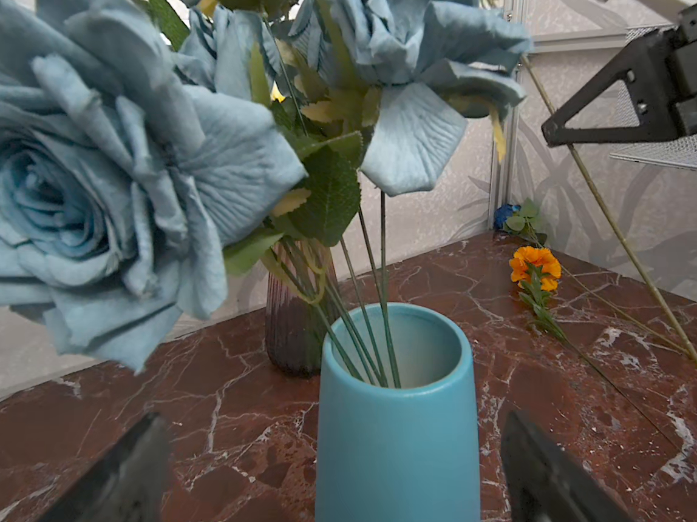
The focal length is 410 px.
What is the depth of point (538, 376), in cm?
48.4
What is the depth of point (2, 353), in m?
0.514
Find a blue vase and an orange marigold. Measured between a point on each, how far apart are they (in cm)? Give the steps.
Blue vase: pixel (397, 439), depth ≈ 16.4 cm
Orange marigold: pixel (539, 259), depth ≈ 66.4 cm
Offset in the image plane ≈ 30.9 cm
Depth offset = 66.4 − 16.4 = 50.0 cm
Distance = √(offset in the image plane² + depth offset²) = √(30.9² + 50.0²) = 58.8 cm
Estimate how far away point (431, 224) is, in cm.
86.9
